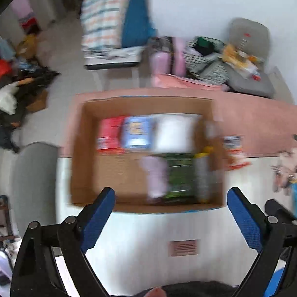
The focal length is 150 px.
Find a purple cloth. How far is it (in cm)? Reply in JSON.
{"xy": [156, 175], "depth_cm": 34.7}
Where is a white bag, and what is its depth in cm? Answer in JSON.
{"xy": [174, 132], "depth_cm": 36.3}
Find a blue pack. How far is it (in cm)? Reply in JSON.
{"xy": [136, 135], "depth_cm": 38.4}
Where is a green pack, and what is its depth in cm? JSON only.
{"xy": [179, 175], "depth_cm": 33.9}
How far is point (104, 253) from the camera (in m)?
0.31
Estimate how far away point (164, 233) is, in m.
0.35
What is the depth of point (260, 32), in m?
0.73
